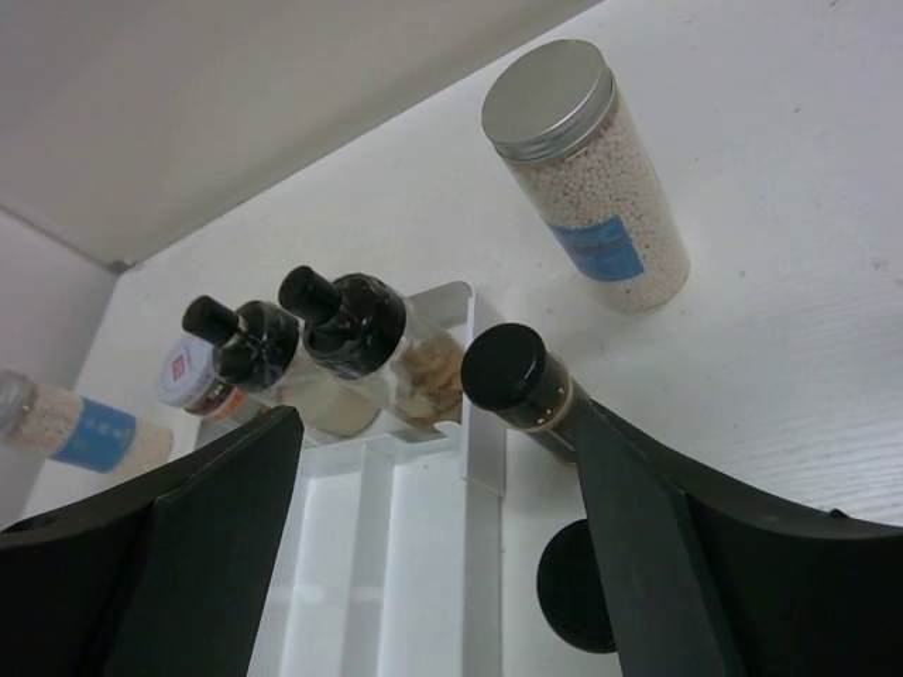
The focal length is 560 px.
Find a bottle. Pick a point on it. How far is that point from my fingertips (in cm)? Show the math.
Where the fingertips would meet: pixel (435, 415), depth: about 14.9 cm
Bottle: pixel (364, 334), depth: about 29.1 cm
Ahead = object depth - fingertip depth = 29.1 - 14.9 = 14.2 cm
Right of the fingertips: about -4.2 cm
Down from the fingertips: about -2.4 cm
Total distance = sqrt(ahead^2 + right^2 + down^2) = sqrt(14.2^2 + (-4.2)^2 + (-2.4)^2) = 15.0 cm
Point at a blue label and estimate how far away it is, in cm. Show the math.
Pixel: (99, 443)
Edge pixels: (83, 466), (112, 408)
Size in pixels = sqrt((112 - 83)^2 + (466 - 408)^2) = 65 px
Actual size: about 5.5 cm
Distance from the camera = focal length * actual size / size in pixels = 560 * 5.5 / 65 = 47.4 cm
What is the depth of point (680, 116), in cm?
38.3
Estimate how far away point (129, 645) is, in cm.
7.2
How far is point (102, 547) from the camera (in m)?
0.067
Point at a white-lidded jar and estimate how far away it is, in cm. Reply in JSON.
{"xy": [559, 126], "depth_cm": 22.1}
